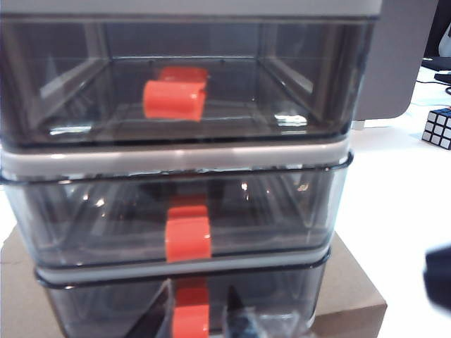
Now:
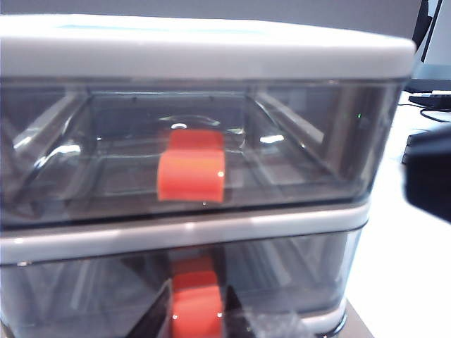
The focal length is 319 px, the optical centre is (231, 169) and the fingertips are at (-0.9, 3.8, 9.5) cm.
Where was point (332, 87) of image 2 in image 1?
[318, 26]
